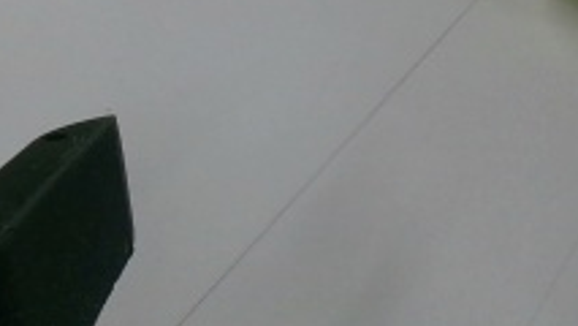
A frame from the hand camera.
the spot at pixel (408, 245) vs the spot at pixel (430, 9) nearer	the spot at pixel (408, 245)
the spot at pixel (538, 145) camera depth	9.0 inches
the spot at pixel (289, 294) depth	7.6 inches
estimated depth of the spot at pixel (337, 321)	7.3 inches
